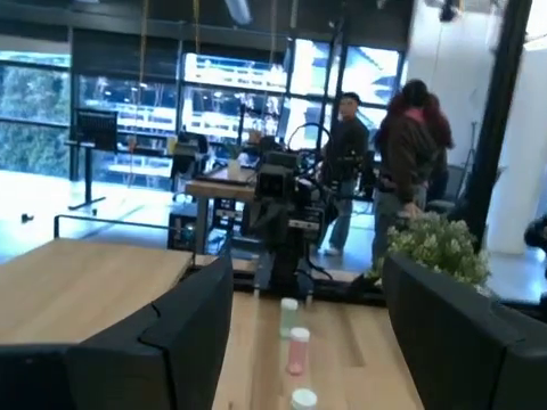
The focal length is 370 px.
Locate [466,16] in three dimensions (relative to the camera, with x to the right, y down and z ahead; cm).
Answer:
(221.7, -216.5, 421.3)

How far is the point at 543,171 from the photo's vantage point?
4170 mm

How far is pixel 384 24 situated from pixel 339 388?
459.2 centimetres

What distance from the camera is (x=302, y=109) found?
4.074 metres

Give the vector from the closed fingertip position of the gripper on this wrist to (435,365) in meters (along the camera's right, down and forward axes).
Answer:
(0.024, 0.014, -0.032)

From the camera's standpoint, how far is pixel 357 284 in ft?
2.568

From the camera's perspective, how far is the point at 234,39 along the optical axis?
13.761 feet

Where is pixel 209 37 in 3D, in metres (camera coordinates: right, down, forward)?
(-0.729, -1.903, 4.180)

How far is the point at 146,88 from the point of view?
416.6 cm

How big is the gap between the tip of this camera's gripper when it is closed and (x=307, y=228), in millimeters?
503

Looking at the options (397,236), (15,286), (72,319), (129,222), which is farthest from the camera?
(129,222)

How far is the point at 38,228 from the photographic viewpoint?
3364 millimetres

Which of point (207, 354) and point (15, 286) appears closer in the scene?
point (207, 354)

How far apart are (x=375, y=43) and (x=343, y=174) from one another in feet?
8.320

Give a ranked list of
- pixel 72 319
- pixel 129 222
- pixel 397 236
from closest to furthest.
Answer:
pixel 72 319
pixel 397 236
pixel 129 222

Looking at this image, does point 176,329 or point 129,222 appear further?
point 129,222

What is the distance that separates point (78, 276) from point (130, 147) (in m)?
3.971

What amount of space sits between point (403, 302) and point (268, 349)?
0.525 metres

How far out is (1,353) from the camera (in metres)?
0.036

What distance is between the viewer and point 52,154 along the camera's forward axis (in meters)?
4.204

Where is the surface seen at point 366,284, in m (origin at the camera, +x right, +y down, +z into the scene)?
(0.199, 0.169, 0.787)

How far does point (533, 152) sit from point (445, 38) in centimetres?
164.8

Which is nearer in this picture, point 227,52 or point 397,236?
point 397,236

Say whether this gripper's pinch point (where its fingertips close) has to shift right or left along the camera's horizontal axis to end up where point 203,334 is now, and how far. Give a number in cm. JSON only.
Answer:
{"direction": "left", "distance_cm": 2.5}

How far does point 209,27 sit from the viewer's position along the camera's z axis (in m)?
4.176

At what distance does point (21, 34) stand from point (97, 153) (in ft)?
5.152

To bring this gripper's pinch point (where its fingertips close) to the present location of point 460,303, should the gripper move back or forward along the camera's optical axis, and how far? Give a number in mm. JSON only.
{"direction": "back", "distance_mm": 37}
